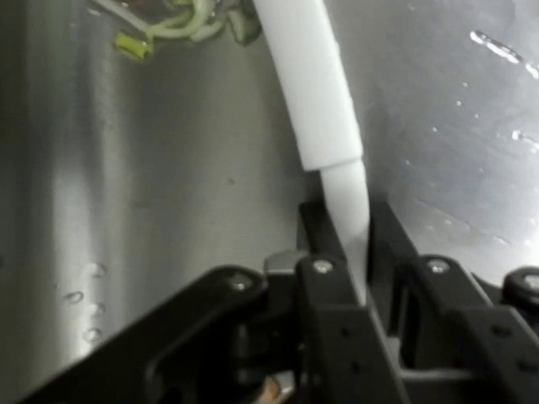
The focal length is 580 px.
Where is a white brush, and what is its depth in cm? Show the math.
Pixel: (296, 33)
Edge pixels: (285, 98), (345, 78)
Span in pixels = sqrt((345 - 285)^2 + (98 - 78)^2) = 63 px
Real span: about 1.7 cm
Depth = focal length * real span / span in pixels = 580 * 1.7 / 63 = 15.7 cm
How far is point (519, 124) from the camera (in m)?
0.160
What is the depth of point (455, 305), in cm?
10.9
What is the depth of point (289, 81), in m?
0.162
